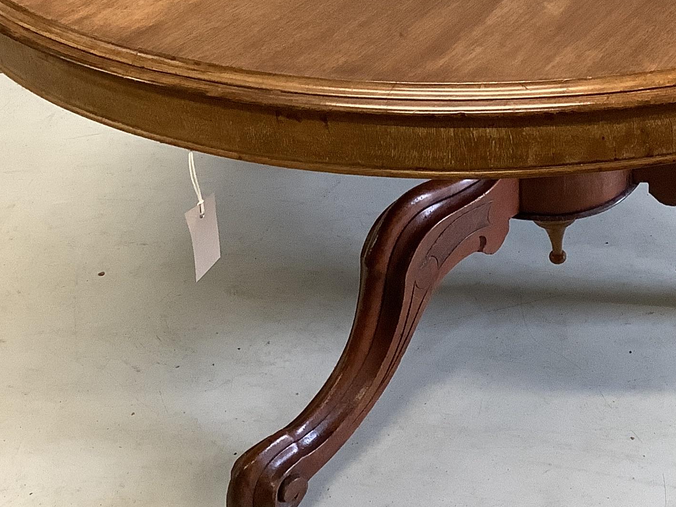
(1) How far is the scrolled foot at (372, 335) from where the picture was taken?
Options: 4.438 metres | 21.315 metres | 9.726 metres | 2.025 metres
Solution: 2.025 metres
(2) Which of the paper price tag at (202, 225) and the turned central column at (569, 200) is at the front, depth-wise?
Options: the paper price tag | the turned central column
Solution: the paper price tag
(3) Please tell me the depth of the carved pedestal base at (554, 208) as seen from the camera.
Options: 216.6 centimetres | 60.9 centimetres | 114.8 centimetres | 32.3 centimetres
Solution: 216.6 centimetres
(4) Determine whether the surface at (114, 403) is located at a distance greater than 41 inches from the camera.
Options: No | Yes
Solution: Yes
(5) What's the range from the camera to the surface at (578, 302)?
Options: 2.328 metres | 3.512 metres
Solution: 2.328 metres
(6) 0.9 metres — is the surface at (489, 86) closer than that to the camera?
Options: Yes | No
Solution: No
